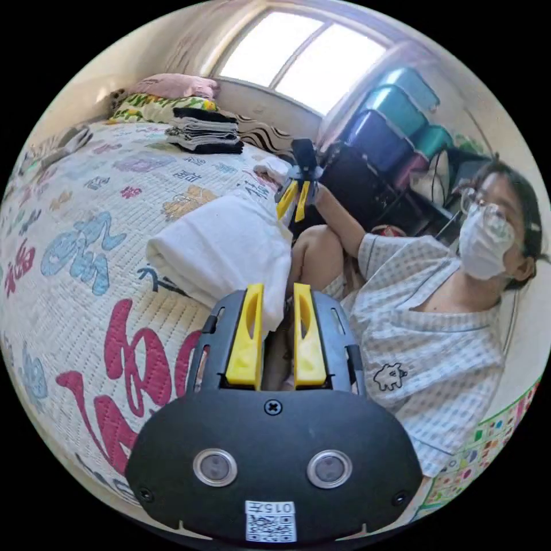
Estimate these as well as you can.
If I'm looking through this camera, how far away is the point at [330, 370] (inches)?
Its depth is about 2.4 in.

Looking at this photo, what's the depth of the point at [330, 362] (inches)?
Maybe 2.6 in.

Could you estimate how far the point at [169, 210] is from the camera (inches)?
Roughly 9.2 in from the viewpoint.

Calculate the distance from the point at [322, 337] to the point at [330, 362]. Measure in inches.
Around 0.6 in.

How far is the point at [234, 172] from where the picture was taken (inches)?
Depth: 18.5 in.

Checking: how far is the point at [250, 361] from my camera right now (inches)?
It's about 2.6 in away.

